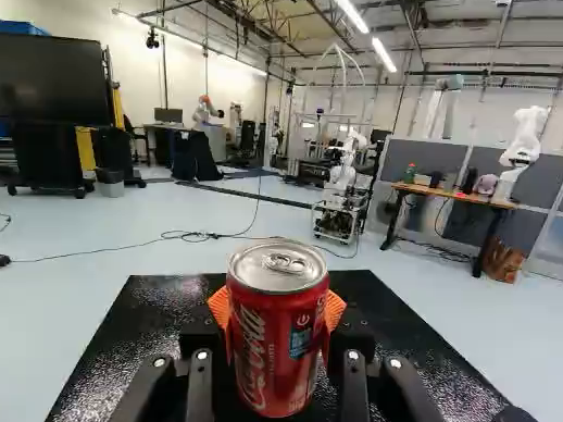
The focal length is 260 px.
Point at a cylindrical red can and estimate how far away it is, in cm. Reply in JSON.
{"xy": [292, 333], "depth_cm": 13.6}
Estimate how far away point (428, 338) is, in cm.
37.1
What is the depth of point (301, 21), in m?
5.816
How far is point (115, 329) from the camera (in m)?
0.340
